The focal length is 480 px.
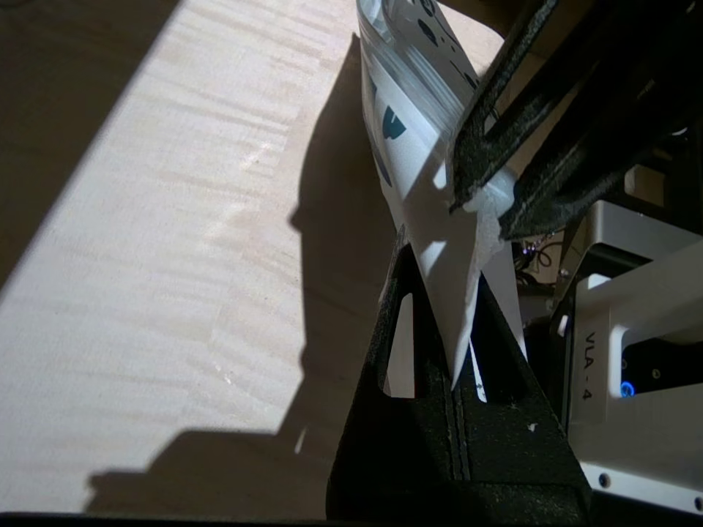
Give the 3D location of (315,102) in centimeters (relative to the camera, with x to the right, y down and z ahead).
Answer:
(-1.9, -8.9, 26.7)

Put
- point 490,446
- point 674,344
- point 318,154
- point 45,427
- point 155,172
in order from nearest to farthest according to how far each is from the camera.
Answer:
point 490,446 → point 45,427 → point 155,172 → point 318,154 → point 674,344

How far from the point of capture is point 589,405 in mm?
399

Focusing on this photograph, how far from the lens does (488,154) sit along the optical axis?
0.079 metres

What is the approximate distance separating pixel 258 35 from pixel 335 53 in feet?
0.144

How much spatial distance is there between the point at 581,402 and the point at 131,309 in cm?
37.4

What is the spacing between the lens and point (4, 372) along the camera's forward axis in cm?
18.7

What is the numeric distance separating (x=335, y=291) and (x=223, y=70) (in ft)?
0.435

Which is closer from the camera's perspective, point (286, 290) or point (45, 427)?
point (45, 427)

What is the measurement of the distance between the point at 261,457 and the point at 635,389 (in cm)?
40.6

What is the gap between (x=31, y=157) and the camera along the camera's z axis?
8.58 inches

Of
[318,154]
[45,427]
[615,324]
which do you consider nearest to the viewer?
[45,427]

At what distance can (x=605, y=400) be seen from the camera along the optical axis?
1.249 ft

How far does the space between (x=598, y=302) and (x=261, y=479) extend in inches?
14.01

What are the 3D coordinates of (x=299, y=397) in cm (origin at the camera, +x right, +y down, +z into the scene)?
(-2.2, 5.9, 21.1)

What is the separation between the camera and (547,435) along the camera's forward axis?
70 millimetres

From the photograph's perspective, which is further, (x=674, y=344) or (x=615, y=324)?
(x=674, y=344)

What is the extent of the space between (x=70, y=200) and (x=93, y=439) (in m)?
0.101

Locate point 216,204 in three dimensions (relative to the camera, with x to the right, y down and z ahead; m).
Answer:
(-0.063, -0.028, 0.232)

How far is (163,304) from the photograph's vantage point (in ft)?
0.689

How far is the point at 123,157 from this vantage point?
22.8 centimetres

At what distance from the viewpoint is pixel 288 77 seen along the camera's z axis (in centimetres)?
26.8

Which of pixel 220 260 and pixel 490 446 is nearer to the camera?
pixel 490 446
